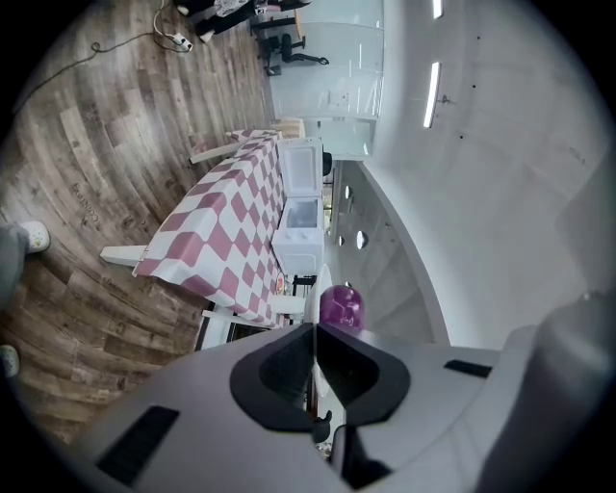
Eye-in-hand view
How far from the camera would you say the spot at (x=339, y=305) is?
11.3 cm

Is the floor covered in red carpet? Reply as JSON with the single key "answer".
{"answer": "no"}

camera to the point at (x=205, y=253) distance pls
26.3 cm

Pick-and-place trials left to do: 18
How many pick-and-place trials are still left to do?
There are 18 trials left to do.

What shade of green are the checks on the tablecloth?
The checks aren't green; they are a dusty pink and white.

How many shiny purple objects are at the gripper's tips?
Just one

